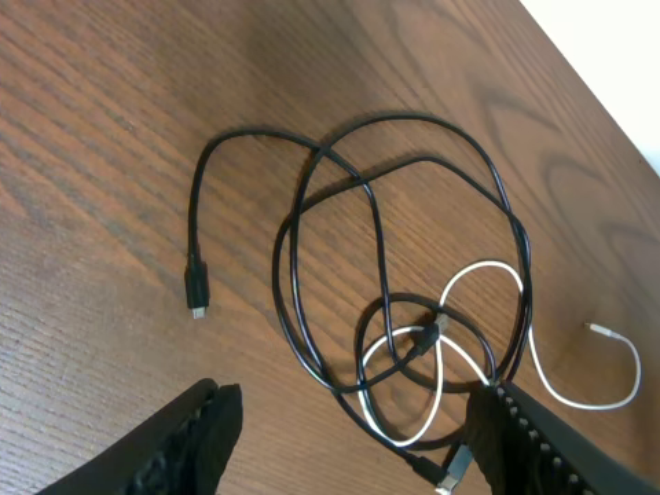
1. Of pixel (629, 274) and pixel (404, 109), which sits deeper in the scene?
pixel (629, 274)
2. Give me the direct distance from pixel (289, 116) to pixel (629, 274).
approximately 15.5 inches
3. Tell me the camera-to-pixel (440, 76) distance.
approximately 13.3 inches
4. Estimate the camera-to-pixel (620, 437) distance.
approximately 17.4 inches
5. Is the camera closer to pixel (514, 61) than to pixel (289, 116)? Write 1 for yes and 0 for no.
0
